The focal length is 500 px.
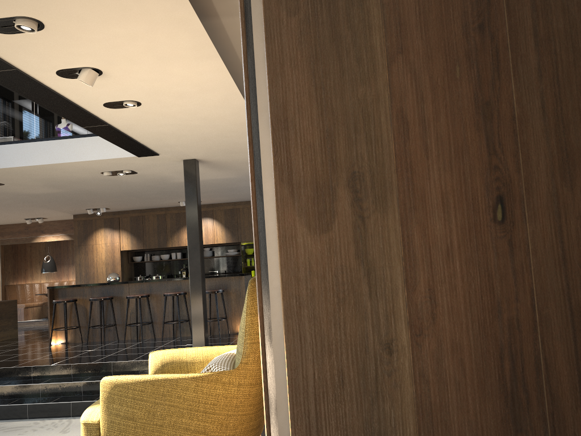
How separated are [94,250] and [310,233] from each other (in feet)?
39.0

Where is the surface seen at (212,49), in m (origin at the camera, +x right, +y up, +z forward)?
(-0.55, 1.24, 3.57)

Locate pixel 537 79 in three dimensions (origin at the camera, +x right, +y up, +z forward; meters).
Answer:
(0.60, 0.35, 1.22)

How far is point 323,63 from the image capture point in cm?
127

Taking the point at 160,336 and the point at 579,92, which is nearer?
the point at 579,92

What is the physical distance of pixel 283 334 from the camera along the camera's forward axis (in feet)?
4.06

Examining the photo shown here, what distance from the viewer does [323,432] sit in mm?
1210

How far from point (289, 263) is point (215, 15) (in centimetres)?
302

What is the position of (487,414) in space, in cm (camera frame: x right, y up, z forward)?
(46, -44, 118)

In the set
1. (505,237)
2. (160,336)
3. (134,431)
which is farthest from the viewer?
(160,336)

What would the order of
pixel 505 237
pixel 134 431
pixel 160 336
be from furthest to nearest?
pixel 160 336, pixel 134 431, pixel 505 237

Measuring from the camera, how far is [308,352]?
1.23 m

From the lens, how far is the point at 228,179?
8.84 meters

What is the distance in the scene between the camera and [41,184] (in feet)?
26.7

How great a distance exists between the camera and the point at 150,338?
29.2 ft

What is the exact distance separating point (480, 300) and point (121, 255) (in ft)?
38.8

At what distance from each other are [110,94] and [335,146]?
3.59m

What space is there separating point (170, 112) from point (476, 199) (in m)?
4.17

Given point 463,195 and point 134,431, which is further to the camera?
point 134,431

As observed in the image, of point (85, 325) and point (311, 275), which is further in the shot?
point (85, 325)

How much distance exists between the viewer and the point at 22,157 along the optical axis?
22.2 feet

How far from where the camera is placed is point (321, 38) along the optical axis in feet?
4.20

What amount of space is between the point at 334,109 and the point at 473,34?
15.3 inches
